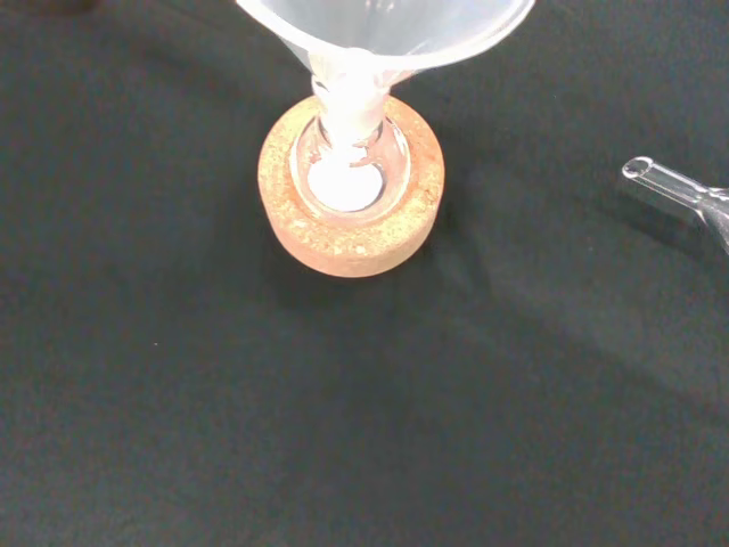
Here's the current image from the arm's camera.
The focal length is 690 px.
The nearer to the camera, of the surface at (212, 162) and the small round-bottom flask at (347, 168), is the small round-bottom flask at (347, 168).
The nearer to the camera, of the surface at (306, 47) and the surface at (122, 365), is the surface at (306, 47).
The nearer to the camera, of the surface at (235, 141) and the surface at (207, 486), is the surface at (207, 486).
